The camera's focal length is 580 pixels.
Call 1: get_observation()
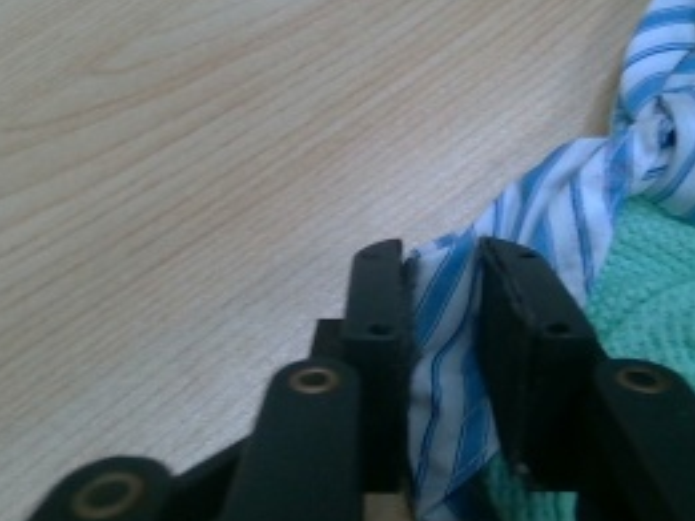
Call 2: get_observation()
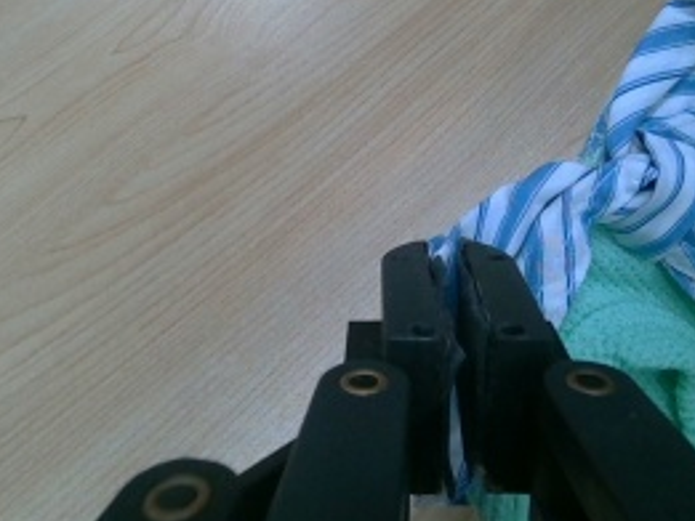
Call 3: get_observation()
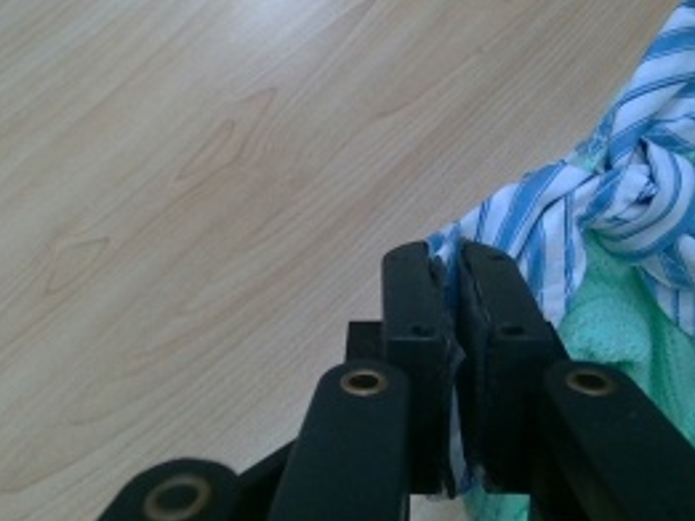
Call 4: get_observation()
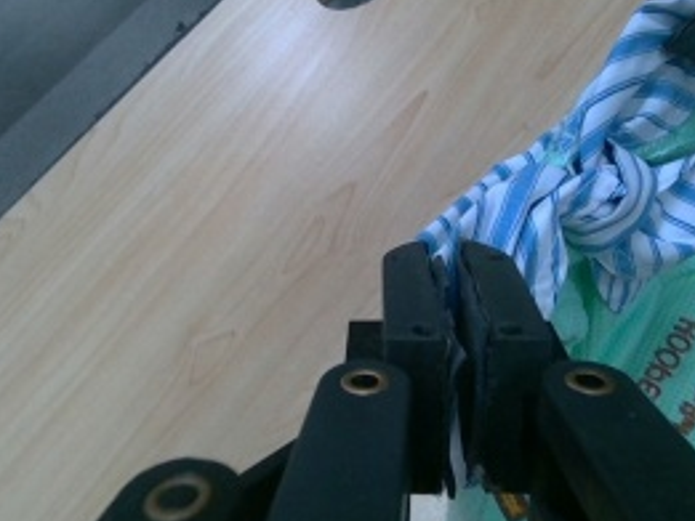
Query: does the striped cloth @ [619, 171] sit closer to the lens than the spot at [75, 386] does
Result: Yes.
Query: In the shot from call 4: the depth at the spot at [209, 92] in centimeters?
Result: 37.2
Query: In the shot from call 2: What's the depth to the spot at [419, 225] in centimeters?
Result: 17.4
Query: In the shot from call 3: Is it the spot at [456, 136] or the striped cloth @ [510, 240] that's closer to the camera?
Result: striped cloth @ [510, 240]
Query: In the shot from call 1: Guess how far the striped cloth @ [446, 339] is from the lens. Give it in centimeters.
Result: 9.1
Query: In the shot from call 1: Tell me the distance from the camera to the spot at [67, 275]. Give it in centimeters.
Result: 11.6
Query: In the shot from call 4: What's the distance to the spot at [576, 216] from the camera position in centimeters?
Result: 11.9
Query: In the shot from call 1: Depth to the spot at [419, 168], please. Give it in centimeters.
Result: 12.3
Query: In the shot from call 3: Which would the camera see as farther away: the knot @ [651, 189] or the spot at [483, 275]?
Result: knot @ [651, 189]
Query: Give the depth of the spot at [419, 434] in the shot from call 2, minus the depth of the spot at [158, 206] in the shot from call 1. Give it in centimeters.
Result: -4.1
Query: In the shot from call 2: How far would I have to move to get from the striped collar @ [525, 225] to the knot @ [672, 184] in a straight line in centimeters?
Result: 3.8
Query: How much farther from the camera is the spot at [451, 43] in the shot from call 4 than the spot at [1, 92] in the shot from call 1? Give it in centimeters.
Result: 20.9
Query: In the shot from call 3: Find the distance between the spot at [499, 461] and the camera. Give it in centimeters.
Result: 7.6
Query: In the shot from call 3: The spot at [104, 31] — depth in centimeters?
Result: 29.7
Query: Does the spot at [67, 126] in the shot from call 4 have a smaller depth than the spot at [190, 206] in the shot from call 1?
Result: No.
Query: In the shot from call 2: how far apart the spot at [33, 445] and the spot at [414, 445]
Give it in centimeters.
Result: 12.4
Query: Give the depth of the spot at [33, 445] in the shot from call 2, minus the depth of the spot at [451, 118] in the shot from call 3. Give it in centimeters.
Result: -8.8
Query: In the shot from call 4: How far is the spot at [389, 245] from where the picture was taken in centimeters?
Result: 28.4
